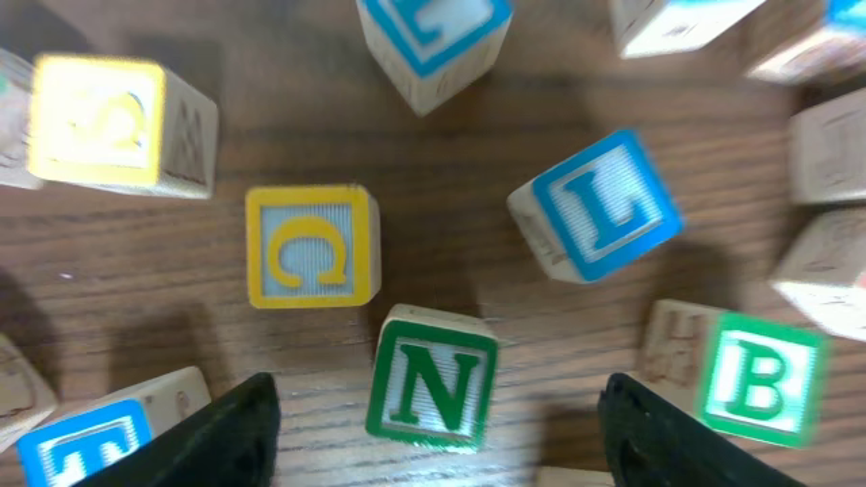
Which arrow key, left or right, moves a cursor on this image from the yellowish cube at [125, 121] toward the green cube at [437, 356]?
(A) right (B) left
(A)
If the photo were rotated 180 degrees, which side of the green cube at [437, 356] would the yellowish cube at [125, 121] be on, right or left?
(A) left (B) right
(B)
